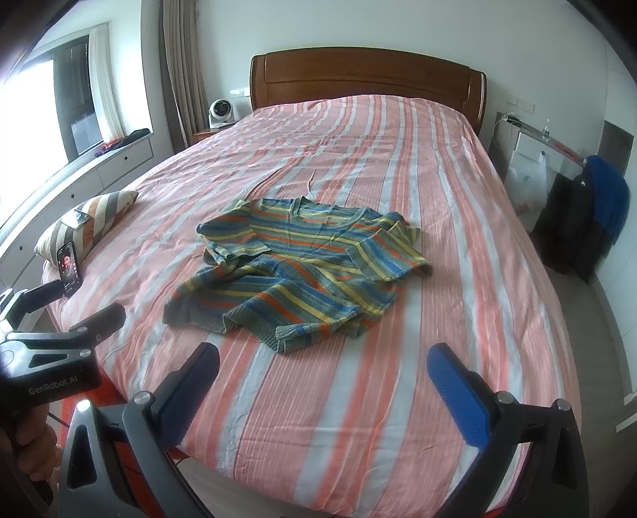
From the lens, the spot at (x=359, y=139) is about 1.064 meters away.
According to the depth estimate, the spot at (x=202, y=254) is 0.467 meters from the camera.
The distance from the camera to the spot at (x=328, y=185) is 0.676 meters.
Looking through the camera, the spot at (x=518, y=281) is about 0.405 meters away.
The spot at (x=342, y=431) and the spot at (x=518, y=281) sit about 0.467 meters from each other.
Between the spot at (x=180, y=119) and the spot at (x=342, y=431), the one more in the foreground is the spot at (x=342, y=431).
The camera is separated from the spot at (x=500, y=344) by 0.313 meters.
